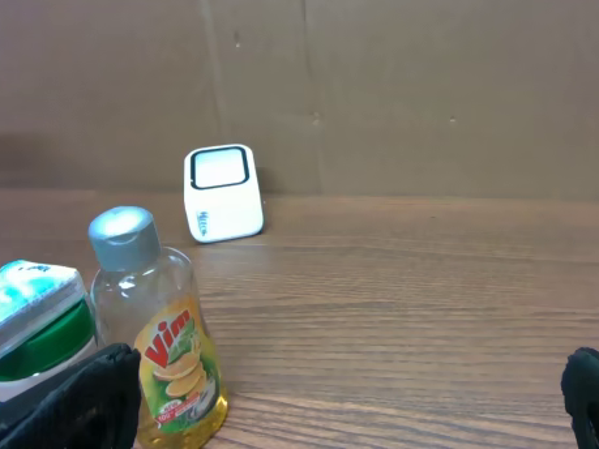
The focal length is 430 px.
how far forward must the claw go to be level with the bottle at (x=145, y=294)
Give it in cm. Roughly 11.8 cm.
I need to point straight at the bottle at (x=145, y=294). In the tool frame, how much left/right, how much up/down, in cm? Move the gripper 11.9 cm to the left and 6.5 cm down.
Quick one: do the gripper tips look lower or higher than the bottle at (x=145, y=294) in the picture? In the picture, the gripper tips appear lower than the bottle at (x=145, y=294).
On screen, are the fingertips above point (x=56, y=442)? Yes.
